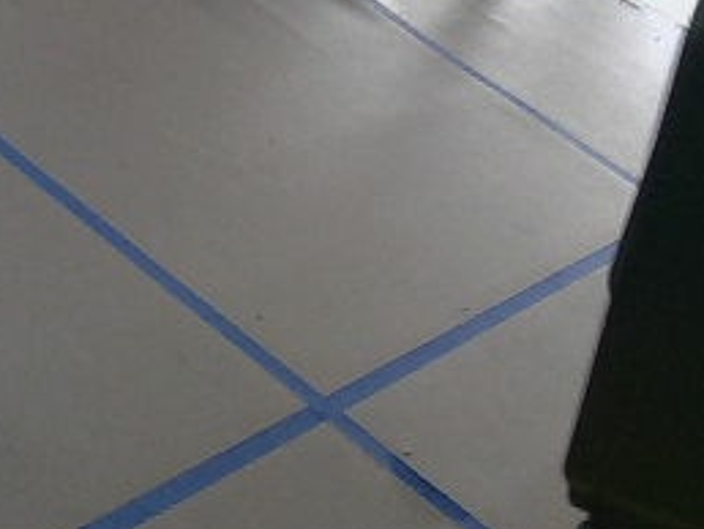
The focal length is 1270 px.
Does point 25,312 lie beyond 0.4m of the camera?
yes
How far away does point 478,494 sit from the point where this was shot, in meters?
0.520m
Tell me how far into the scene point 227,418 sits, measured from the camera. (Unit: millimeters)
505mm
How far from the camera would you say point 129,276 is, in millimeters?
559mm
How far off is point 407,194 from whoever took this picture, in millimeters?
721mm
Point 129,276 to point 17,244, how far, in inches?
1.9in
